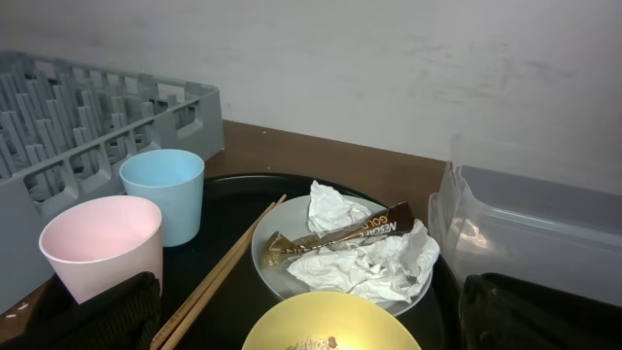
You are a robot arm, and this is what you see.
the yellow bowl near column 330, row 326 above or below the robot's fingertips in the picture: Below
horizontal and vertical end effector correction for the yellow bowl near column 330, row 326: Right 1.7cm, down 13.4cm
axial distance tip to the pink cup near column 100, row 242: 13.5cm
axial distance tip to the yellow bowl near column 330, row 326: 9.8cm
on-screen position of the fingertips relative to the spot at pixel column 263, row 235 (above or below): Below
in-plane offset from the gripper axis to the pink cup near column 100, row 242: Left 17.0cm, down 8.5cm
